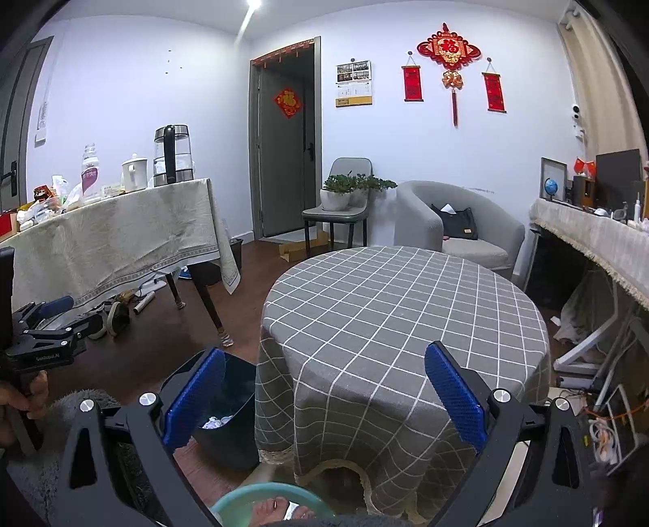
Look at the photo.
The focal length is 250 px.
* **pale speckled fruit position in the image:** pale speckled fruit not visible
* **the round counter at [405, 307] ↔ the spot at pixel [307, 434] distance:** 226 mm
* **spatial distance the spot at pixel [284, 423] to the spot at pixel [527, 179]:** 1954 mm
* **the spot at pixel [470, 134] observed depth:** 1331 mm
